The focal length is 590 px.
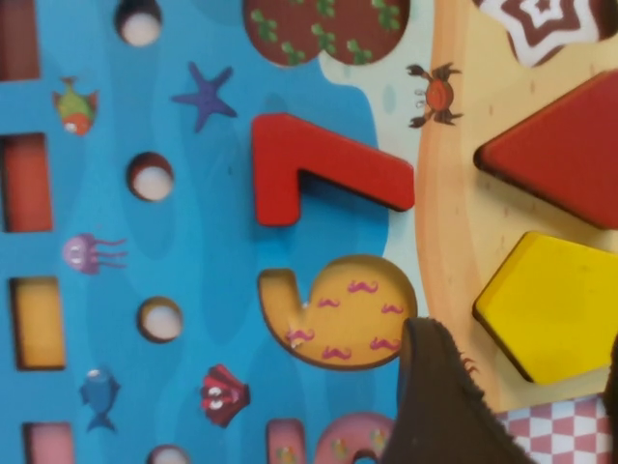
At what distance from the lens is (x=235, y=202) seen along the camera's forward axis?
15.0 centimetres

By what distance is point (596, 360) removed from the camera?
5.48 inches

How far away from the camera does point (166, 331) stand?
157 millimetres

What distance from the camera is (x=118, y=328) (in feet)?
0.514

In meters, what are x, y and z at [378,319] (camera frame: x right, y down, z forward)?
(0.017, 0.021, 0.152)

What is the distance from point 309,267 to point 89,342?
0.206 ft

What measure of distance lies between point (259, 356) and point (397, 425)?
84mm

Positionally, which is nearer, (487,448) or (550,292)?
(487,448)

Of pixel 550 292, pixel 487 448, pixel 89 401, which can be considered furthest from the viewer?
pixel 89 401

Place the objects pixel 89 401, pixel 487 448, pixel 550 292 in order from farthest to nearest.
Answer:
pixel 89 401
pixel 550 292
pixel 487 448

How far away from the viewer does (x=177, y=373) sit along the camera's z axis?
156 mm

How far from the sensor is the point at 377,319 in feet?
0.498

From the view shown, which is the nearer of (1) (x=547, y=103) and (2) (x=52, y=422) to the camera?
(1) (x=547, y=103)

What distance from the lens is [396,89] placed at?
144mm

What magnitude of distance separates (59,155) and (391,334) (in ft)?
0.323

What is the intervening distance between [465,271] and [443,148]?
0.031 metres

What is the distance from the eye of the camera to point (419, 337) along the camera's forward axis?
0.103 meters

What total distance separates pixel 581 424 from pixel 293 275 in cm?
8.3

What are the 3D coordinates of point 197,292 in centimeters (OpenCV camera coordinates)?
(-3.0, 1.4, 15.4)

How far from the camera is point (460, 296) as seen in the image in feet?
0.484

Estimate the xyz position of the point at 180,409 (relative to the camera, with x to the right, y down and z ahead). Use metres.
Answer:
(-0.035, 0.046, 0.157)

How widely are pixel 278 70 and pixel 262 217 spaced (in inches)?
1.46
